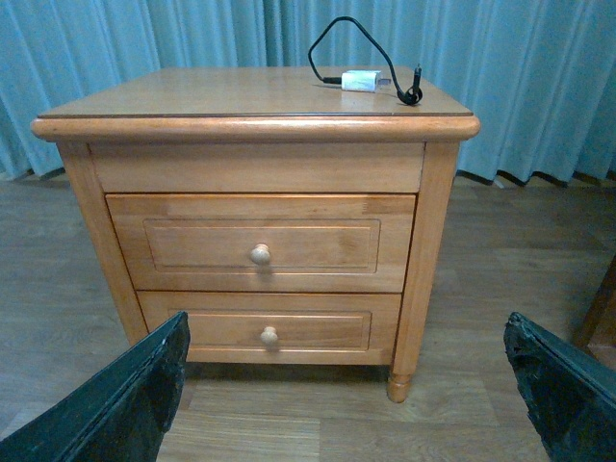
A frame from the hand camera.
the round knob at (261, 253) lateral side = left
measured depth of the round knob at (261, 253) (centimeters) = 47
